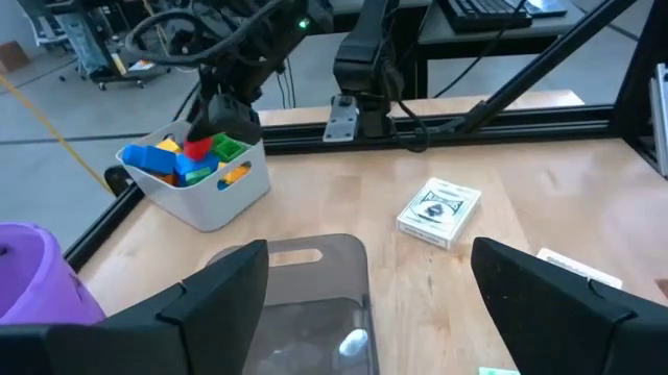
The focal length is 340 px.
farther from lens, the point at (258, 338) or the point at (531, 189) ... the point at (531, 189)
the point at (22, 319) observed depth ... 8 inches
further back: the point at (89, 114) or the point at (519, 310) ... the point at (89, 114)
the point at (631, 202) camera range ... 15 inches
